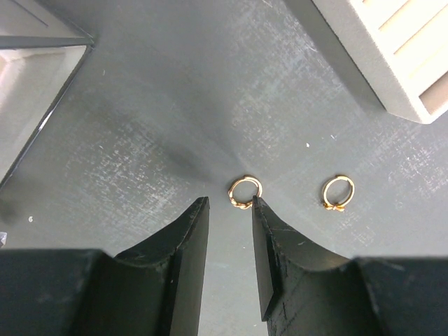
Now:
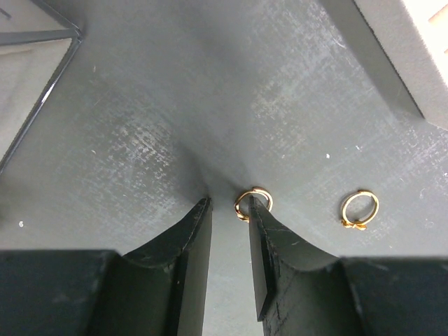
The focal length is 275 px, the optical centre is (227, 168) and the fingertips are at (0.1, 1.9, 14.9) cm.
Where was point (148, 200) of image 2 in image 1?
[150, 191]
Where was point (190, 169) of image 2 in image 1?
[187, 160]
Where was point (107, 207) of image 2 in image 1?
[112, 199]
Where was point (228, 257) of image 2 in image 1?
[224, 244]
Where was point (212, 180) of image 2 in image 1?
[207, 170]
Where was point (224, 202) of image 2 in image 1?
[218, 191]
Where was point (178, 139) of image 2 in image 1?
[177, 134]
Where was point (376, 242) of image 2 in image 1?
[355, 223]
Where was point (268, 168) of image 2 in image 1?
[256, 157]
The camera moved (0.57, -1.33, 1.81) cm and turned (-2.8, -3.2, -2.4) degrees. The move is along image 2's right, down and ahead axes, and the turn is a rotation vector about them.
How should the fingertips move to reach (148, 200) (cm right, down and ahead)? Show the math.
In image 1: (150, 191)
Lens distortion: small
Without the rotation = (150, 191) rotated by (2.8, 3.2, 2.4) degrees = (166, 174)
Parallax in y = 174 - 200 = -26 px
Pixels from centre = 174 - 168 = 6 px
Depth = (focal length * move down - pixels from centre * move ahead) / parallax = (275 * (-1.33) - 6 * 1.81) / (-26) = (-365.75 - 10.86) / (-26) = -376.61 / (-26) = 14.5 cm
Right of the camera = (x - centre x) * depth / focal length = (148 - 227) * 14.5 / 275 = -4.2 cm
Down from the camera = (y - centre y) * depth / focal length = (200 - 168) * 14.5 / 275 = 1.7 cm
From the fingertips = (right, down, depth) - fingertips = (-4.2, 1.7, 14.5) - (0.1, 1.9, 14.9) = (-4.3, -0.2, -0.4) cm
Would closing now pinch that exact spot? maybe
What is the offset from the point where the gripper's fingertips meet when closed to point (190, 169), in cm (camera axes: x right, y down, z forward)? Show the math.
In image 1: (187, 160)
Lens distortion: small
Without the rotation = (187, 160) rotated by (2.8, 3.2, 2.4) degrees = (203, 145)
Parallax in y = 145 - 169 = -24 px
Pixels from centre = 145 - 168 = -23 px
Depth = (focal length * move down - pixels from centre * move ahead) / parallax = (275 * (-1.33) - (-23) * 1.81) / (-24) = (-365.75 - (-41.63)) / (-24) = -324.12 / (-24) = 13.5 cm
Right of the camera = (x - centre x) * depth / focal length = (190 - 227) * 13.5 / 275 = -1.8 cm
Down from the camera = (y - centre y) * depth / focal length = (169 - 168) * 13.5 / 275 = 0.0 cm
From the fingertips = (right, down, depth) - fingertips = (-1.8, 0.0, 13.5) - (0.1, 1.9, 14.9) = (-1.9, -1.9, -1.4) cm
Would closing now pinch that exact spot? no
